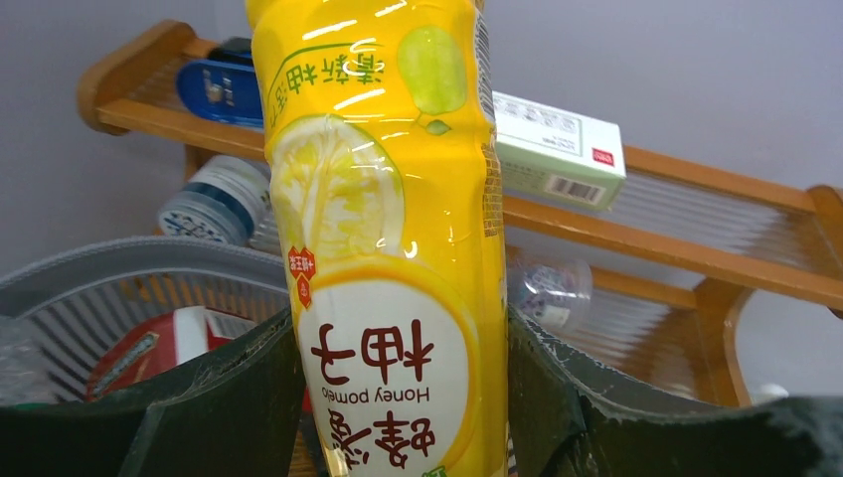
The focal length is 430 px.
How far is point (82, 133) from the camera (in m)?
0.324
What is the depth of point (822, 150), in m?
0.310
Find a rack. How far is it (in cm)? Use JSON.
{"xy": [701, 219], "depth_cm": 29.3}
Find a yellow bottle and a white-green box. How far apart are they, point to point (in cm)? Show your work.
Yellow bottle: pixel (373, 65), depth ≈ 9.4 cm
White-green box: pixel (560, 148), depth ≈ 24.5 cm
Offset across the image ≈ 8.9 cm
Depth offset = 24.5 − 9.4 = 15.1 cm
Straight-line distance = √(offset across the image² + depth offset²) = √(8.9² + 15.1²) = 17.5 cm
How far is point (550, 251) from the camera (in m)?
0.357
